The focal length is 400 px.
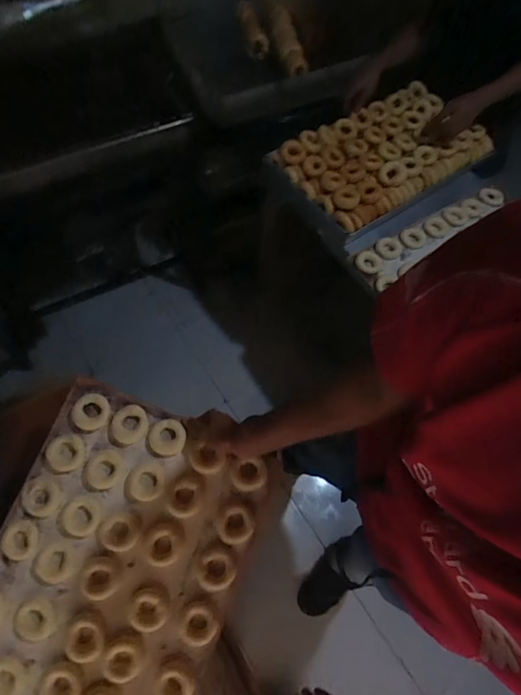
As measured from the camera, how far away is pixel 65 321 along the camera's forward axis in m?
1.765

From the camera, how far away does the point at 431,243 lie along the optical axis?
1103 mm

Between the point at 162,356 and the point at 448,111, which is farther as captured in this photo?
the point at 162,356

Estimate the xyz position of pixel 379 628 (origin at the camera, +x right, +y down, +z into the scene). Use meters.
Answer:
(0.423, 0.998, 1.406)

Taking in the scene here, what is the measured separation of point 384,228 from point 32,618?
1.180 meters

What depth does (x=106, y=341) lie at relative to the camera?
6.086 ft

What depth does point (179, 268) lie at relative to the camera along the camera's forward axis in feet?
6.354

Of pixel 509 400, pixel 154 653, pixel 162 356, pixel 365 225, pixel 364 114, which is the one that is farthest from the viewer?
pixel 162 356

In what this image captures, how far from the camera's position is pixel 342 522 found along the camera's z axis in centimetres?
146.2

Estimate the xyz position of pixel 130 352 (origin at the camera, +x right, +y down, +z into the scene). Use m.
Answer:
(-0.619, 0.025, 1.876)

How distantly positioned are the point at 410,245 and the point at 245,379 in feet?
2.974

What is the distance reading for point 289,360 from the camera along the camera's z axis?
1.731m

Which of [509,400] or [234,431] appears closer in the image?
[509,400]

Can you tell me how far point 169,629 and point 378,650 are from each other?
105.3cm

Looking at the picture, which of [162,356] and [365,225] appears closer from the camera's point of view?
[365,225]

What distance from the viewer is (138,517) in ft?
2.318

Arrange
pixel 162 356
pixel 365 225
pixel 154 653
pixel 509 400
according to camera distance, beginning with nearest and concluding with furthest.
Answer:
pixel 509 400, pixel 154 653, pixel 365 225, pixel 162 356

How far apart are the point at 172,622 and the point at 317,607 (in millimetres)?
829

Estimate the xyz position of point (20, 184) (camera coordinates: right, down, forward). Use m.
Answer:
(-0.734, -0.498, 1.208)

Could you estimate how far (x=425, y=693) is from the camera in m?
1.257

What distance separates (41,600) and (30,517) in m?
0.139

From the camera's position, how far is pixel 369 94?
3.890 feet

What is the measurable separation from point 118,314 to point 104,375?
29.1 cm
